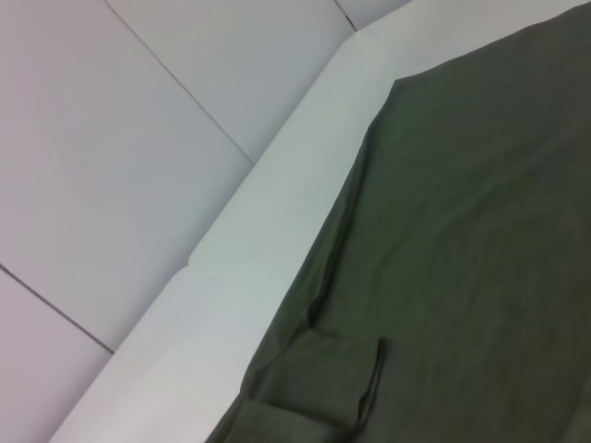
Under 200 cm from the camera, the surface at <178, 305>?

Yes

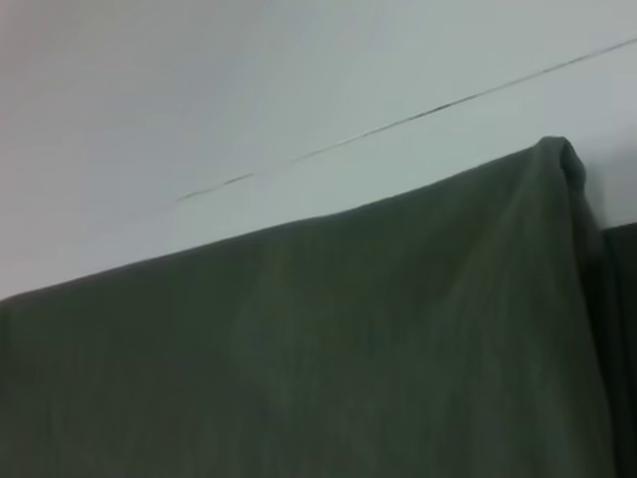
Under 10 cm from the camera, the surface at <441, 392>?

No

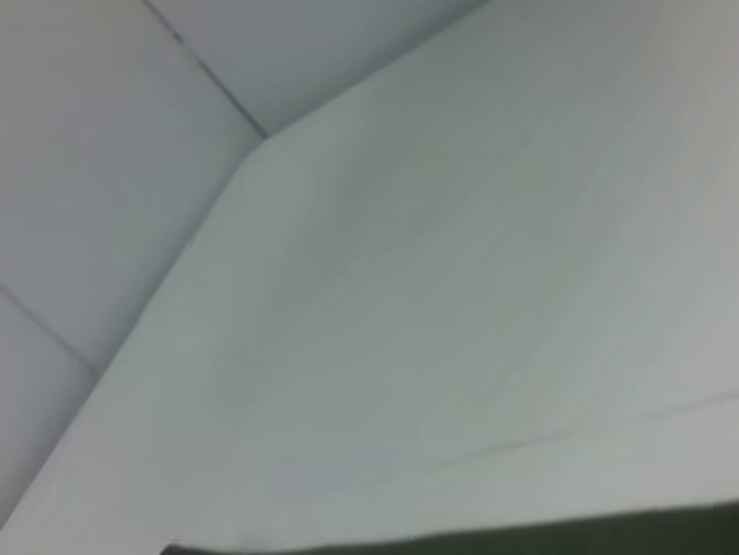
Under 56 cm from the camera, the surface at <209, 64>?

No

